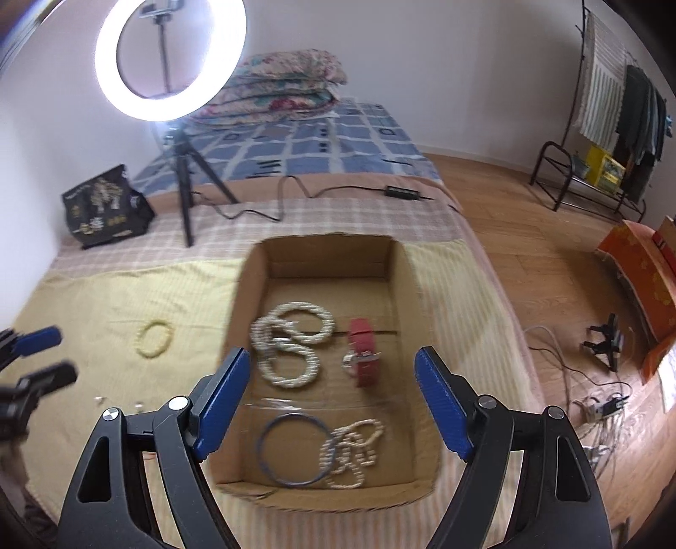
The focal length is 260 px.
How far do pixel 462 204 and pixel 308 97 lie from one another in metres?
0.836

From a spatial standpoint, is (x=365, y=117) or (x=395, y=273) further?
(x=365, y=117)

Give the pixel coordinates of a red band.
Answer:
(363, 351)

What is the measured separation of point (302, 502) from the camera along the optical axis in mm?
133

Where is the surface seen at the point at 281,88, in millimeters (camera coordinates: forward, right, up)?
(820, -206, 774)

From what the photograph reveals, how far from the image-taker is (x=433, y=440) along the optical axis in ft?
0.530

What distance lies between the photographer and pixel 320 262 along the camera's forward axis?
309mm

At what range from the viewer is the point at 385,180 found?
0.512 metres

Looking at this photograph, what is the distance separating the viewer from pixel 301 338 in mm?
264

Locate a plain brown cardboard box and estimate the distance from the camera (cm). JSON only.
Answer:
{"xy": [406, 296], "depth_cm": 26.3}

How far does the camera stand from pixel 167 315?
29.2 cm

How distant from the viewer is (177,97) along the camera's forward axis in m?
0.251

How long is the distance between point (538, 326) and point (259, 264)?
2.749 ft

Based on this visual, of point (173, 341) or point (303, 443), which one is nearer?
point (303, 443)

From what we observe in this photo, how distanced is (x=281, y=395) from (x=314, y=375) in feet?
0.128

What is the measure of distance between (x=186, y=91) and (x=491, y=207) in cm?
128.6

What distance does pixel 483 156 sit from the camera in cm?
144.8

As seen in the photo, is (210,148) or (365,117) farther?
(365,117)

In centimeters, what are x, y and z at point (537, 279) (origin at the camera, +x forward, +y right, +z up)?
(76.5, 77.7, 0.4)

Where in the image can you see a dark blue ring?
(294, 450)
